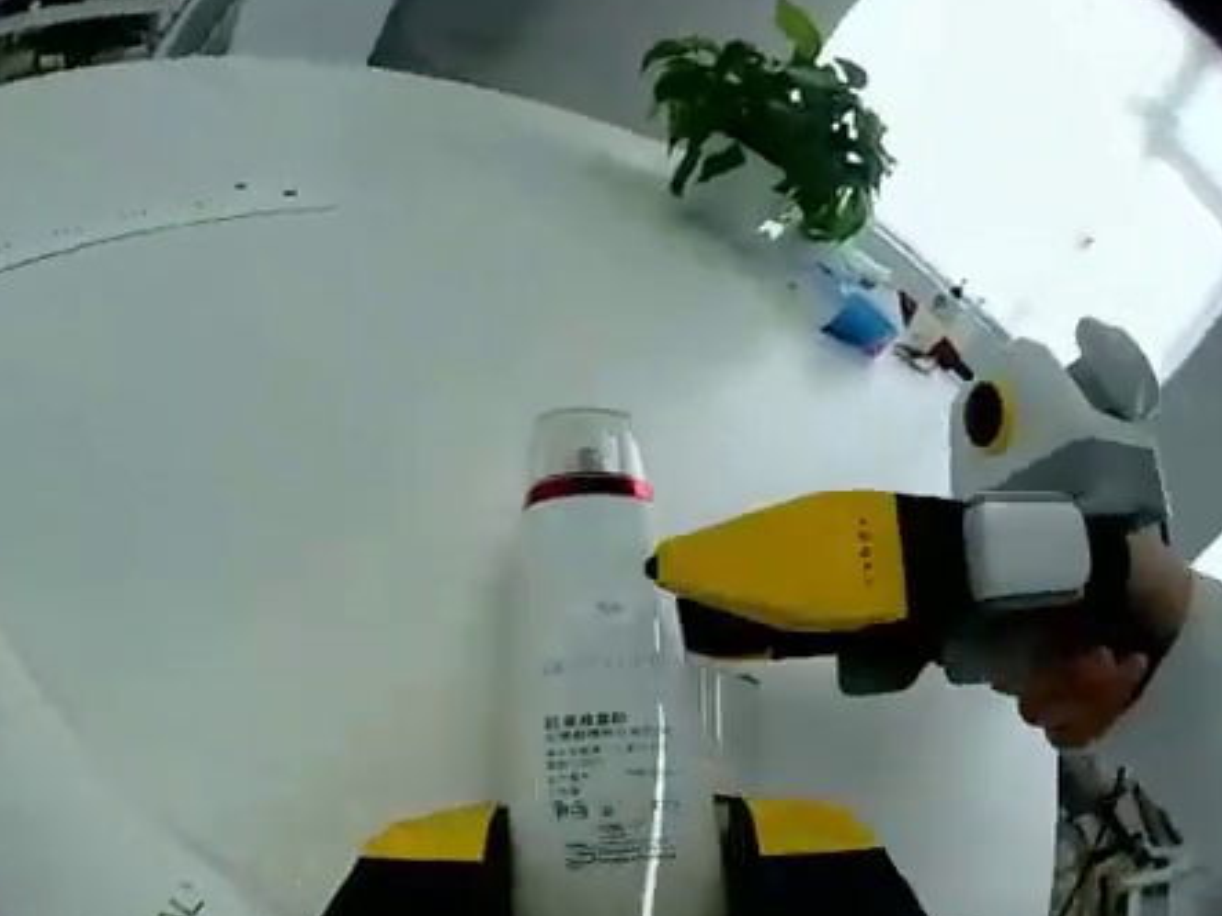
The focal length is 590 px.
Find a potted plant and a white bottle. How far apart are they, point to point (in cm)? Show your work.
Potted plant: at (759, 128), depth ≈ 58.6 cm
White bottle: at (613, 798), depth ≈ 9.1 cm
Gap in the image plane ≈ 58.0 cm
Depth gap = 58.6 − 9.1 = 49.5 cm
Distance = √(gap in the image plane² + depth gap²) = √(58.0² + 49.5²) = 76.3 cm
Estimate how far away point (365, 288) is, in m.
0.242
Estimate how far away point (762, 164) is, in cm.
62.1
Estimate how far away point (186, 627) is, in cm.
11.6
